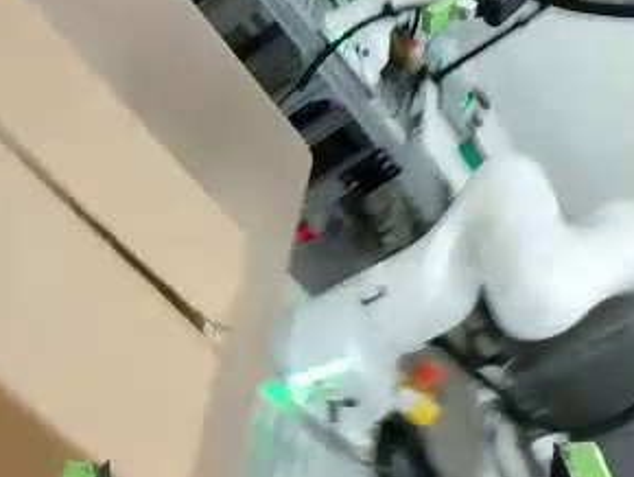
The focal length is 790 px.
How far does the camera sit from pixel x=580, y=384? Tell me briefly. Its depth is about 143.1 inches.
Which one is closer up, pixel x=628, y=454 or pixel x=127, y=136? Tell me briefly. The closer one is pixel x=127, y=136.
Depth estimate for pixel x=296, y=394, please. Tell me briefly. Maybe 38.4 inches.
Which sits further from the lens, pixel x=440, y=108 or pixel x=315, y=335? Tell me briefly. Pixel x=440, y=108 lies farther out.
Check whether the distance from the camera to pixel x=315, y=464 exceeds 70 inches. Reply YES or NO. NO
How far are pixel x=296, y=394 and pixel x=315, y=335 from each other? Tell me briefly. They're about 3.1 inches apart.
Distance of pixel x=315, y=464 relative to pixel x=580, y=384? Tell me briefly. About 117.8 inches apart.
